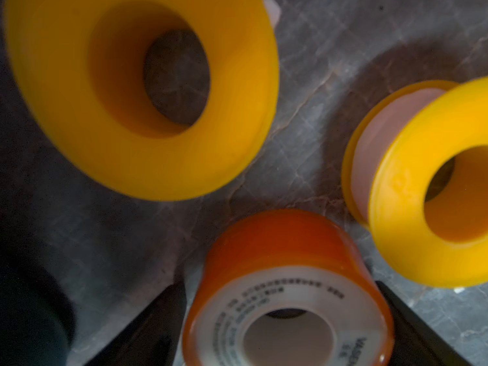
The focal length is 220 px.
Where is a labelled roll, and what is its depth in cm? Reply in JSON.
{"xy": [308, 278], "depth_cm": 6.3}
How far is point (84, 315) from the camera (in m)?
0.099
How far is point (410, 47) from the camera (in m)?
0.070
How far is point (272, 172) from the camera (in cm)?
8.1
